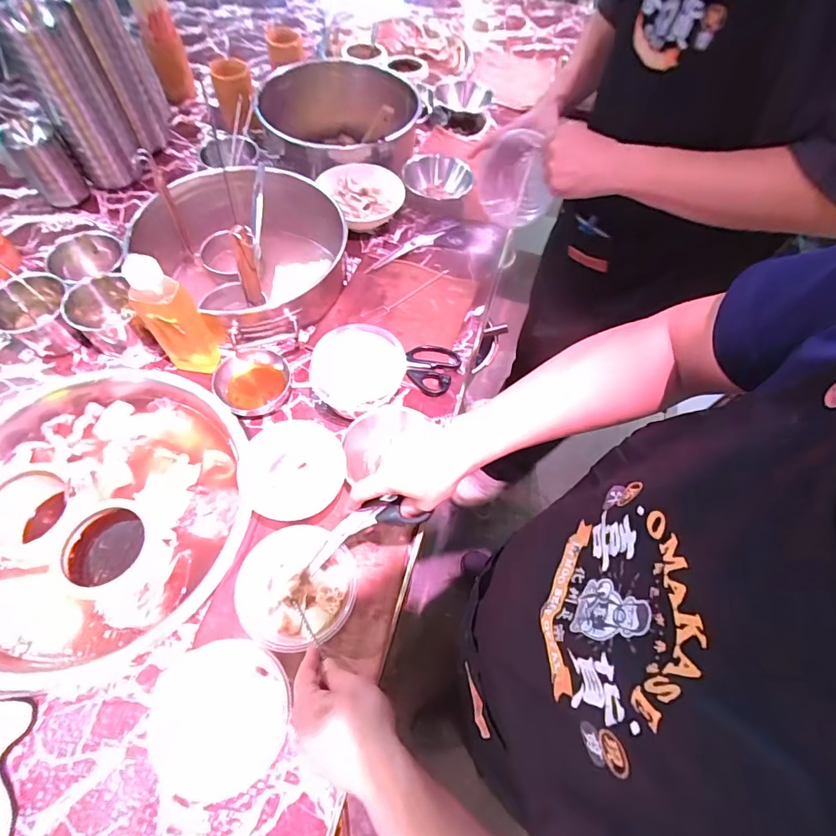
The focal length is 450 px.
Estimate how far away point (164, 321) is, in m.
0.636
